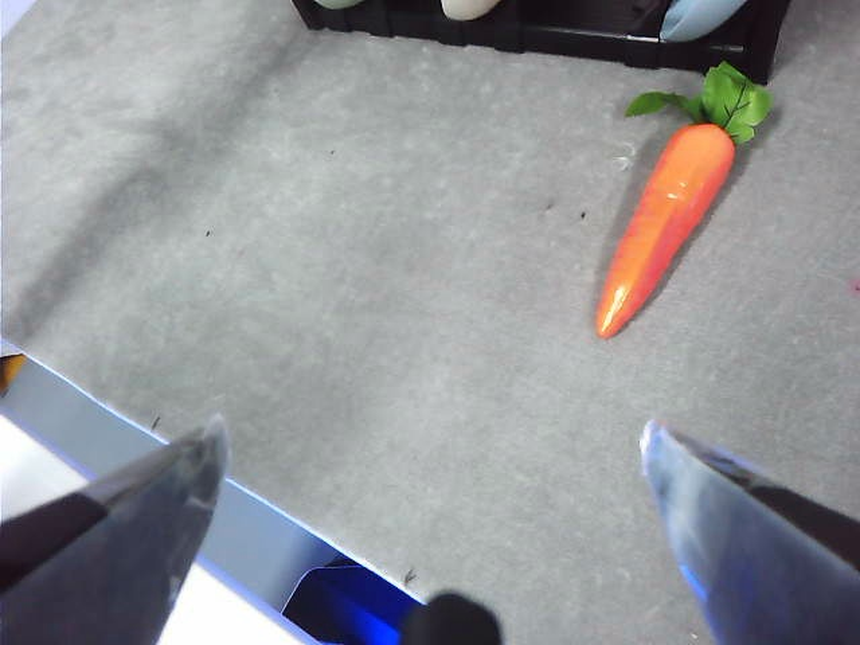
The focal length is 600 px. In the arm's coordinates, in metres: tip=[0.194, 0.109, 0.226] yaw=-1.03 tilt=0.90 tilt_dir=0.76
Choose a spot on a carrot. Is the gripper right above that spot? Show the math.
Carrot: at (688, 178)
Going straight down, the gripper lands at: (543, 566)
Error right in the image ≈ 0.102 m
Error up in the image ≈ 0.201 m
Image right, in the arm's axes = (cos(yaw), sin(yaw)) = (cos(-1.03), sin(-1.03)) = (0.515, -0.857)
Image up, in the arm's axes = (-sin(yaw), cos(yaw)) = (0.857, 0.515)
Move = error right × image right + error up × image up = 0.102 × (0.515, -0.857) + 0.201 × (0.857, 0.515) = (0.225, 0.016) m
Target = tip + move = (0.194, 0.109) + (0.225, 0.016) = (0.419, 0.125) m
Distance to move = √(0.225² + 0.016²) = 0.226 m
Lined up (within 0.02 m)? 0.226 ≥ 0.02, so no
